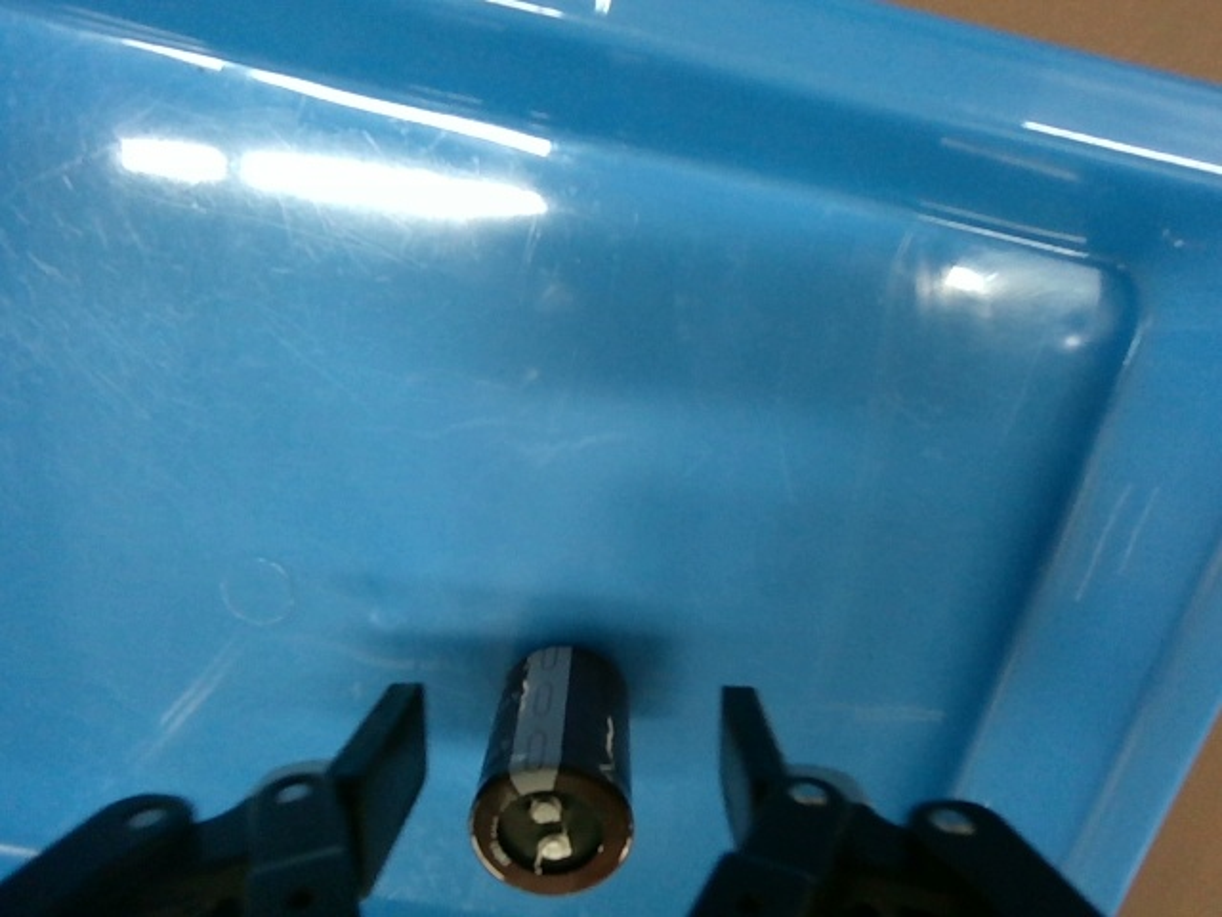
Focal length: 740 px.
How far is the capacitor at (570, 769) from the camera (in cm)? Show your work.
True span ≈ 2.7 cm
Opposite edges: (484, 769), (629, 769)
Apparent span = 629 − 484 = 145 px
Depth = focal length × true span / apparent span = 740 × 2.7 / 145 = 13.8 cm
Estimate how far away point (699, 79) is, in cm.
11.6
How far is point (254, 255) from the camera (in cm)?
14.5
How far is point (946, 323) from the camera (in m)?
0.150
